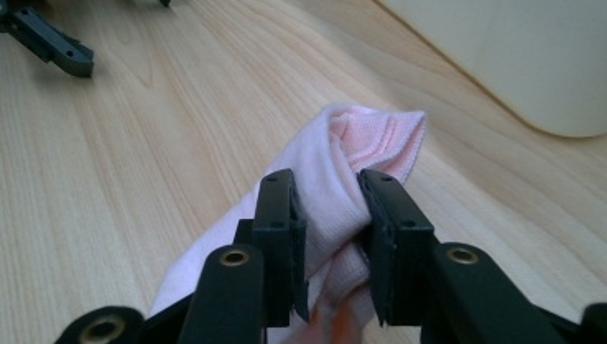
Query: Work out how far point (374, 214) is from the camera's viewpoint.
A) 36.0 cm
B) 4.1 cm
C) 8.5 cm
D) 17.5 cm
Result: C
Query: Give me the range from the camera to point (563, 209).
A) 26.2 cm
B) 4.2 cm
C) 7.7 cm
D) 14.2 cm
Result: D
Query: I need to know which of point (145, 2) and point (392, 269) is farther from the camera.
A) point (392, 269)
B) point (145, 2)
Result: B
Query: Checking: how far is point (601, 41) from my camera right now?
A) 12.0 cm
B) 25.0 cm
Result: A
Query: Point (143, 292) and point (285, 247): which one is nearer to the camera?
A) point (143, 292)
B) point (285, 247)
Result: B
Query: What distance separates point (563, 209) from point (601, 41)?
A) 6.2 cm
B) 3.2 cm
C) 12.2 cm
D) 1.6 cm
Result: A
